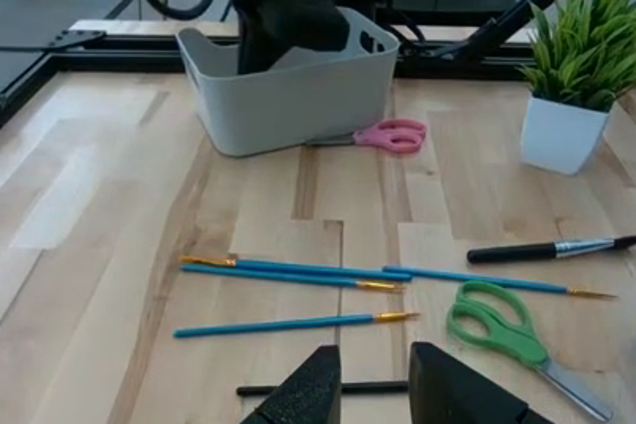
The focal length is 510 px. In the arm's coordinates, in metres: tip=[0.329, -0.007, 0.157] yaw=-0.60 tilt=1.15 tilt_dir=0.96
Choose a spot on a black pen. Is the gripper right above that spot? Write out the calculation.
Black pen: pixel (557, 249)
Spot straight below the gripper: below the image
Error right in the image ≈ 0.165 m
Error up in the image ≈ 0.230 m
Image right, in the arm's axes = (cos(yaw), sin(yaw)) = (cos(-0.60), sin(-0.60)) = (0.825, -0.565)
Image up, in the arm's axes = (-sin(yaw), cos(yaw)) = (0.565, 0.825)
Move = error right * image right + error up * image up = 0.165 * (0.825, -0.565) + 0.230 * (0.565, 0.825) = (0.266, 0.097) m
Target = tip + move = (0.329, -0.007) + (0.266, 0.097) = (0.595, 0.090) m
Distance to move = sqrt(0.266^2 + 0.097^2) = 0.283 m
Lined up (within 0.02 m)? 0.283 >= 0.02, so no
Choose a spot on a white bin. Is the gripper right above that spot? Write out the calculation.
White bin: pixel (315, 97)
Spot straight below the gripper: below the image
Error right in the image ≈ -0.022 m
Error up in the image ≈ 0.391 m
Image right, in the arm's axes = (cos(yaw), sin(yaw)) = (cos(-0.60), sin(-0.60)) = (0.825, -0.565)
Image up, in the arm's axes = (-sin(yaw), cos(yaw)) = (0.565, 0.825)
Move = error right * image right + error up * image up = -0.022 * (0.825, -0.565) + 0.391 * (0.565, 0.825) = (0.203, 0.335) m
Target = tip + move = (0.329, -0.007) + (0.203, 0.335) = (0.532, 0.328) m
Distance to move = sqrt(0.203^2 + 0.335^2) = 0.392 m
Lined up (within 0.02 m)? 0.392 >= 0.02, so no
